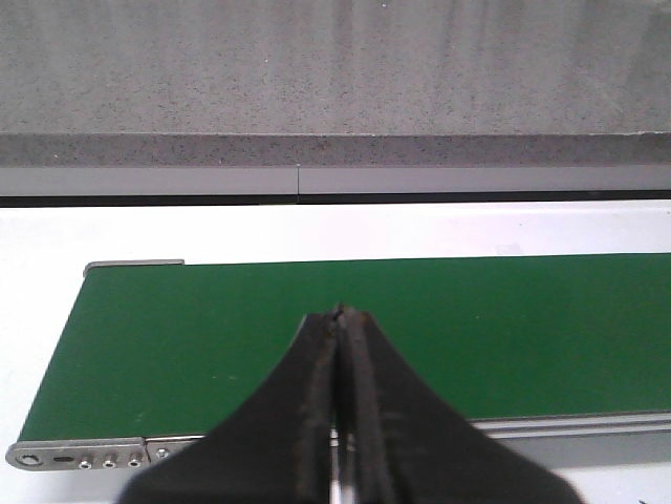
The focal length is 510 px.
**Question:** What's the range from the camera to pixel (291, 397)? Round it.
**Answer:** Roughly 8 cm.

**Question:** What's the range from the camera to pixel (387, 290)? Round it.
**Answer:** Roughly 41 cm.

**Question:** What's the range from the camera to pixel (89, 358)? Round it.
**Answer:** Roughly 35 cm.

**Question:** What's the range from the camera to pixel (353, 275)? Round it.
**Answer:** Roughly 42 cm.

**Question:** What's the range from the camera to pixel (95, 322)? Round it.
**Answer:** Roughly 38 cm.

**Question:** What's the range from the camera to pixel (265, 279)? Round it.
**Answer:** Roughly 42 cm.

